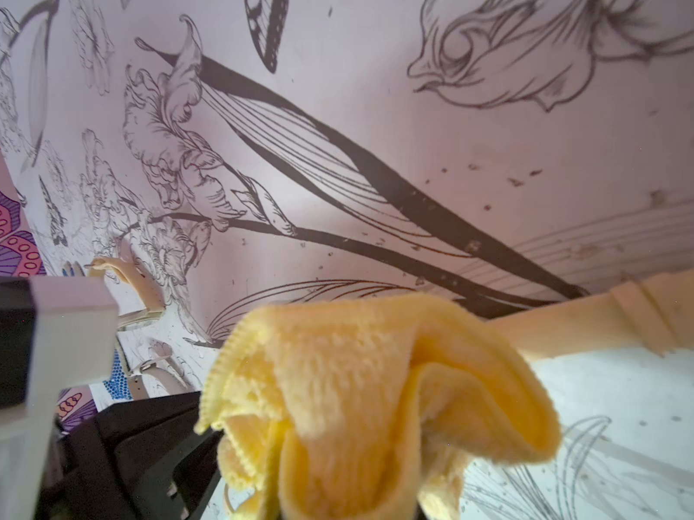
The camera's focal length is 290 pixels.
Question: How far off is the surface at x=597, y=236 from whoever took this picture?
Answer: 7.8 cm

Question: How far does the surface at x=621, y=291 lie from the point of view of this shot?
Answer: 7.7 cm

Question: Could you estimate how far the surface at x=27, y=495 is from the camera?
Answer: 9.6 cm

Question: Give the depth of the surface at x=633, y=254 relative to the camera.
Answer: 7.5 cm

